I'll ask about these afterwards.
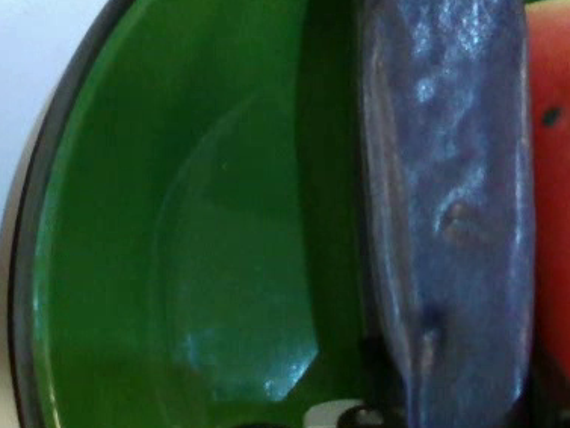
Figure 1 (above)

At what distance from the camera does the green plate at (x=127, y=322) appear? Around 19.5 cm
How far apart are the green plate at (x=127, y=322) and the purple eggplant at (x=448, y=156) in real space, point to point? Around 7.7 cm
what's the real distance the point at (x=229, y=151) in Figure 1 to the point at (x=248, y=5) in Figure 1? Around 3.4 cm
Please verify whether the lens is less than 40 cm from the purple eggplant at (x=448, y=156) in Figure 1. Yes
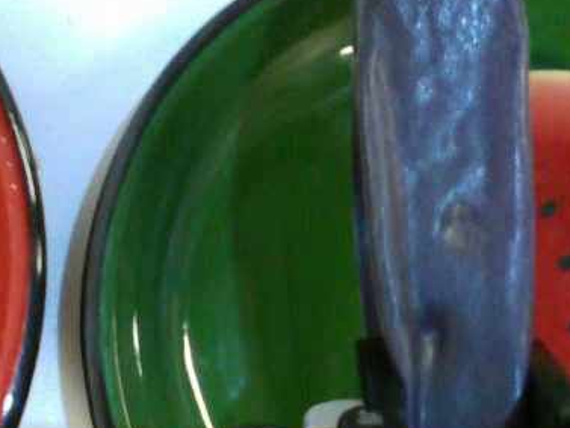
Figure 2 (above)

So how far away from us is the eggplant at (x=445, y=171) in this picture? Around 16.5 cm
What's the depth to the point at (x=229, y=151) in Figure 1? Around 21.4 cm
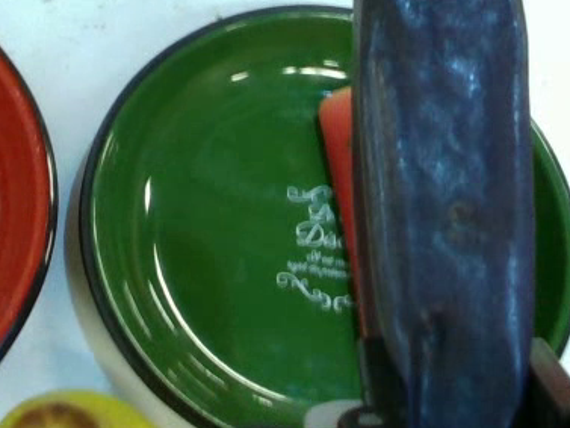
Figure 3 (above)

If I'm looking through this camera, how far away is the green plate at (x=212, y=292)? Around 39.9 cm
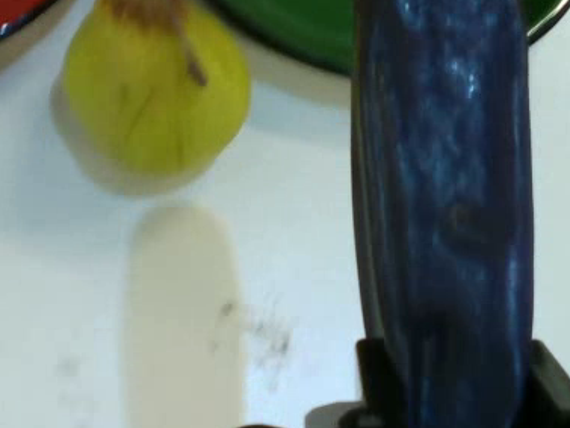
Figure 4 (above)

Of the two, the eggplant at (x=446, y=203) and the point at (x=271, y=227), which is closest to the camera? The eggplant at (x=446, y=203)
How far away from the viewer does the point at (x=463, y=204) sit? Around 16.2 cm
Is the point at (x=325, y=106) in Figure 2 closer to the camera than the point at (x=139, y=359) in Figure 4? Yes
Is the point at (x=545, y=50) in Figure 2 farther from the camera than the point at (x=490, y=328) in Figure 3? Yes
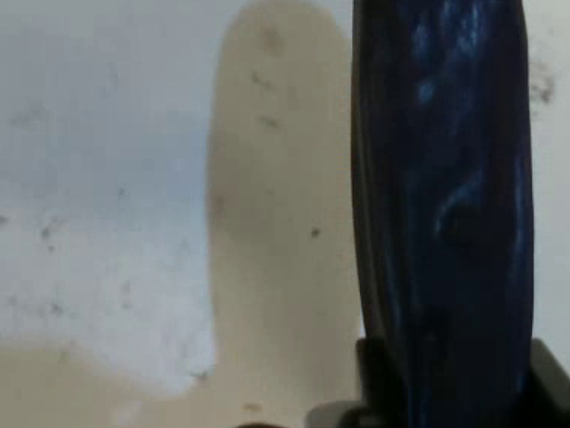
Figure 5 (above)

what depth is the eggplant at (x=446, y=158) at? Around 16.1 cm
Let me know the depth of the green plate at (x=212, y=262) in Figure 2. Around 25.3 cm
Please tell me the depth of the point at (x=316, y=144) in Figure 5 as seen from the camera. Around 29.0 cm
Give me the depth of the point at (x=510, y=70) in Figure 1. Around 17.5 cm
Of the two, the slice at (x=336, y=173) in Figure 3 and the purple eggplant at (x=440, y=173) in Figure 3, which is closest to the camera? The purple eggplant
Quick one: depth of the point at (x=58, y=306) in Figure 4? Around 39.0 cm
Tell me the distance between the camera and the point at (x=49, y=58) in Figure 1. Around 21.8 cm
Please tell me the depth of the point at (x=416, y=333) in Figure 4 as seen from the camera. Around 16.1 cm
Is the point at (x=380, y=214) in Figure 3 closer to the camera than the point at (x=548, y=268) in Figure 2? Yes
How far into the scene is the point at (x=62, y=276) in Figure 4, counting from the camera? Around 39.4 cm
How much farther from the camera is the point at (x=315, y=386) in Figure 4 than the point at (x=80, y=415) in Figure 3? 10.5 cm
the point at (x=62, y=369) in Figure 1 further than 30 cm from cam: No
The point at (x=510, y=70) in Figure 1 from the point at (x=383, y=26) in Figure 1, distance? Around 2.6 cm
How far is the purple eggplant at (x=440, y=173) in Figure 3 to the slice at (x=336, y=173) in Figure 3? Around 26.1 cm
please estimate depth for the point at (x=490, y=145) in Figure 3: Around 16.4 cm
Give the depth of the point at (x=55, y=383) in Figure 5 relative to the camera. Around 26.5 cm
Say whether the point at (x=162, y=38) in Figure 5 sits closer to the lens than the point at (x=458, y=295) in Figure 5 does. No
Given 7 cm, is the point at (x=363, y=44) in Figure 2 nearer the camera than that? No
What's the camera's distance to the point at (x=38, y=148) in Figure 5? Around 27.3 cm
